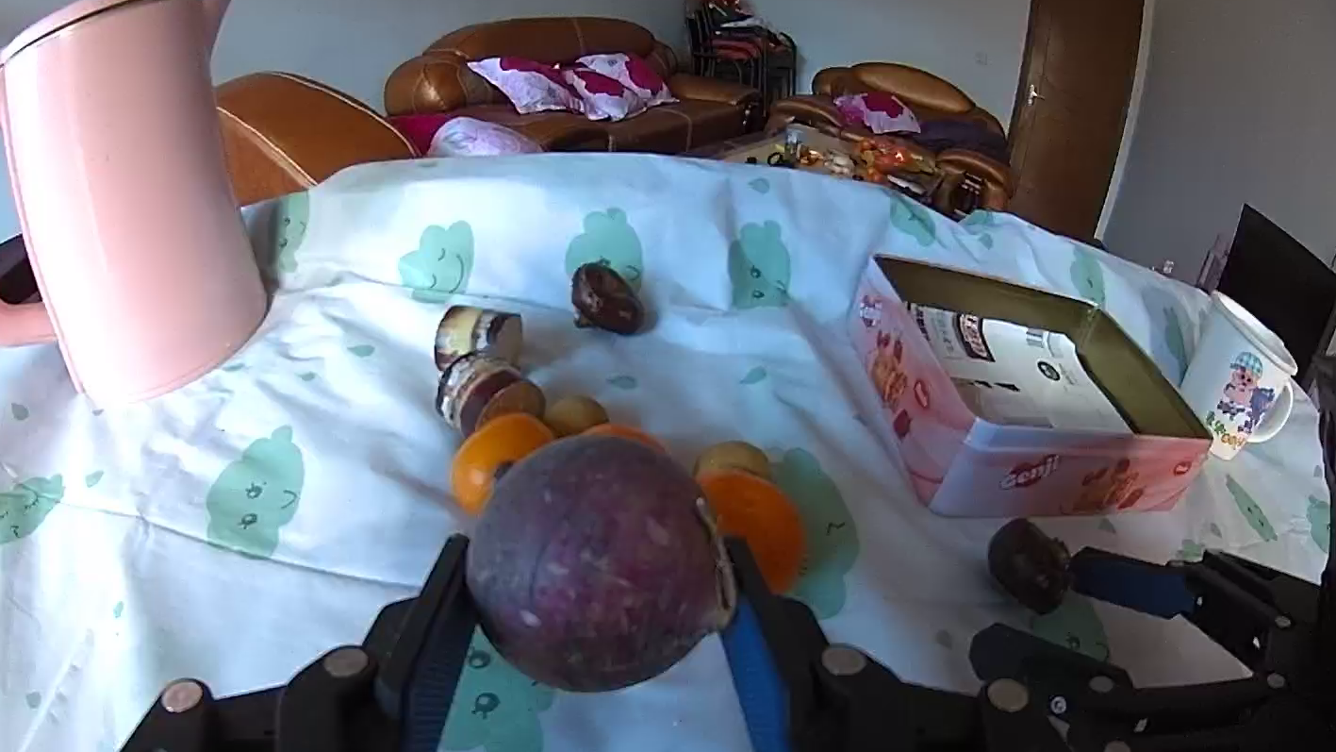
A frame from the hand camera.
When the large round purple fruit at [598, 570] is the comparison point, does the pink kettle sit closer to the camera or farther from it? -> farther
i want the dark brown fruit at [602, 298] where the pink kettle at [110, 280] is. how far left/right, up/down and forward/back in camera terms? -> left by 248 mm / up by 10 mm / back by 72 mm
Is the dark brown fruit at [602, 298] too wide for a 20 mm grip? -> yes
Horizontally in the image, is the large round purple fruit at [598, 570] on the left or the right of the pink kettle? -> right
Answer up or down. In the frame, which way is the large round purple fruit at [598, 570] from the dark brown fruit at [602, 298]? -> down
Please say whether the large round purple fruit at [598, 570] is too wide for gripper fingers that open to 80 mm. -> no
